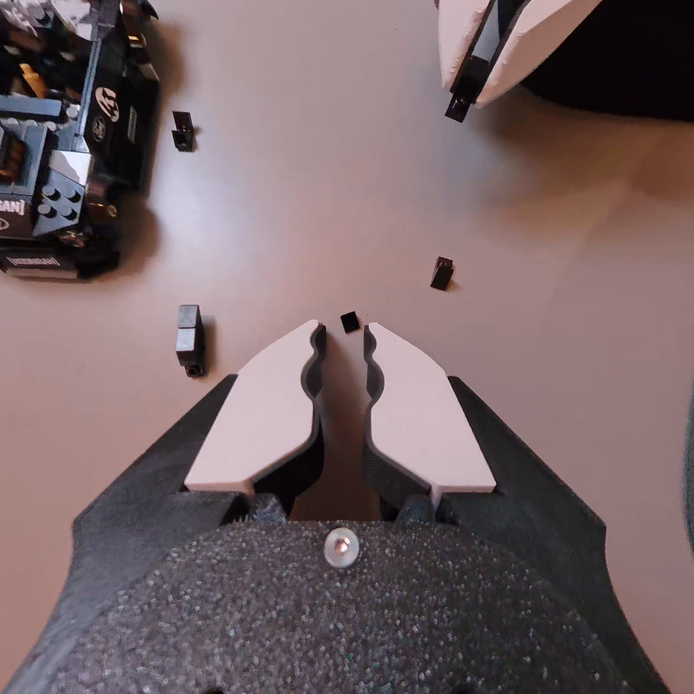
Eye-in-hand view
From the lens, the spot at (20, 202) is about 0.118m away.
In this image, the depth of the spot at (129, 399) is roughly 0.139m.
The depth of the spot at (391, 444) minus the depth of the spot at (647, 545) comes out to -0.070m.
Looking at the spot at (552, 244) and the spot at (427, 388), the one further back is the spot at (552, 244).
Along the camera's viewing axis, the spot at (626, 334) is 0.156m out.
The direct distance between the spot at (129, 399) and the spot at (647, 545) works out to 0.260m.
